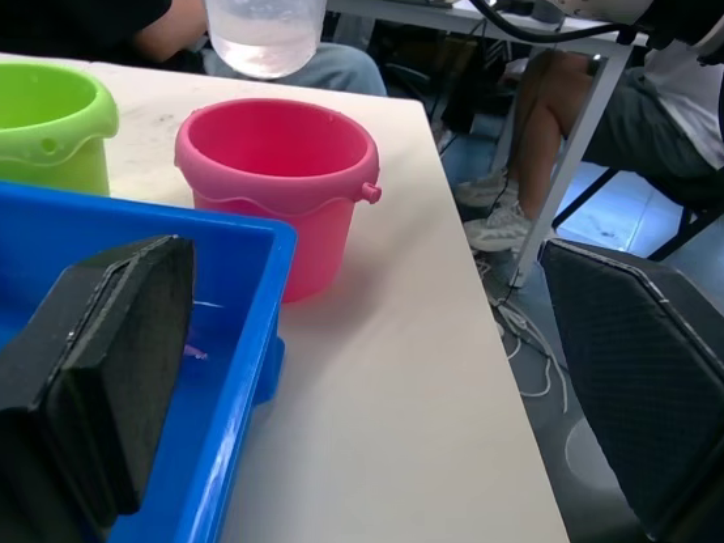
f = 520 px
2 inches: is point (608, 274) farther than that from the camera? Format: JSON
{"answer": true}
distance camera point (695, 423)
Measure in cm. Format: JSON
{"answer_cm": 6}
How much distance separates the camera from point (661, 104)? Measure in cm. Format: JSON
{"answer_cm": 125}
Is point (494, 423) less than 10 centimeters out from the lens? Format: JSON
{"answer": false}
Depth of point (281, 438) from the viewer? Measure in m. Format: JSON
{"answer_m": 0.25}
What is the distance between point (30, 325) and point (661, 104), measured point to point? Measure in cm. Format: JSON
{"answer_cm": 147}
